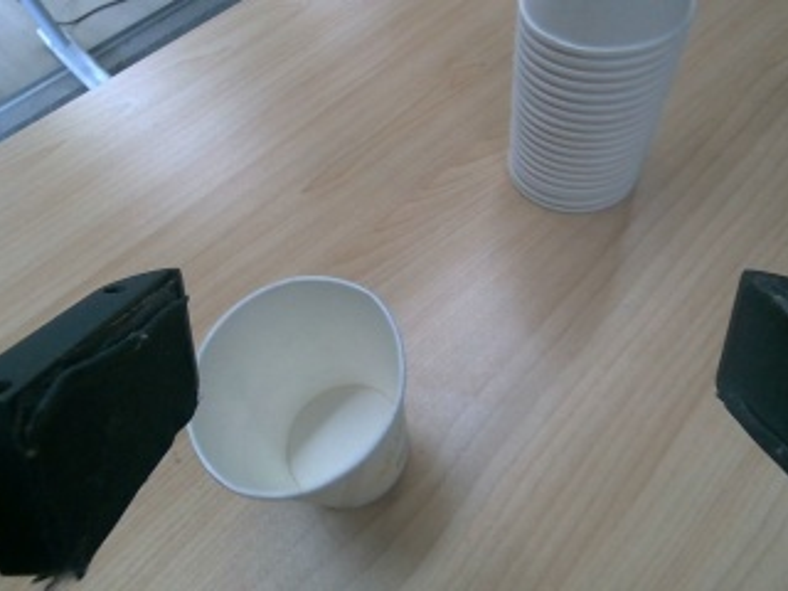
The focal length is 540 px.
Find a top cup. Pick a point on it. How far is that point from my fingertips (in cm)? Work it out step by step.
Where the fingertips would meet: at (471, 305), depth ≈ 11.2 cm
Top cup: at (587, 28), depth ≈ 20.5 cm
Ahead = object depth - fingertip depth = 20.5 - 11.2 = 9.3 cm
Right of the fingertips ≈ 5.3 cm
Down from the fingertips ≈ -10.5 cm
Straight-line distance = sqrt(ahead^2 + right^2 + down^2) = sqrt(9.3^2 + 5.3^2 + (-10.5)^2) = 15.0 cm
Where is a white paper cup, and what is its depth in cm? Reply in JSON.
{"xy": [299, 422], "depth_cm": 24.4}
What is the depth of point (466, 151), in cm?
32.3
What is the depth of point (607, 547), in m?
0.205
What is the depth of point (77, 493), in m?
0.063
